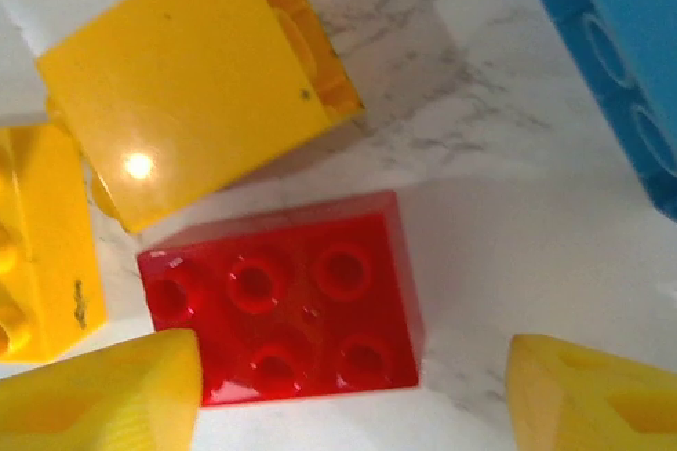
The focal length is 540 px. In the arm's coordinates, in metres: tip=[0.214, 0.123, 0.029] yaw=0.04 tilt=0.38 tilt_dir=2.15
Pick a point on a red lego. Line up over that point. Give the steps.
Red lego: pixel (298, 298)
Where the gripper would land: (354, 361)
Offset right in the image: about -0.009 m
Offset up in the image: about 0.012 m
Image right, in the arm's axes = (cos(yaw), sin(yaw)) = (cos(0.04), sin(0.04)) = (0.999, 0.040)
Image up, in the arm's axes = (-sin(yaw), cos(yaw)) = (-0.040, 0.999)
Move = offset right * image right + offset up * image up = -0.009 * (0.999, 0.040) + 0.012 * (-0.040, 0.999) = (-0.009, 0.012) m
Target = tip + move = (0.214, 0.123) + (-0.009, 0.012) = (0.205, 0.135) m
Length of the move = sqrt((-0.009)^2 + 0.012^2) = 0.015 m
Lined up to begin with (within 0.02 m)? 0.015 < 0.02, so yes
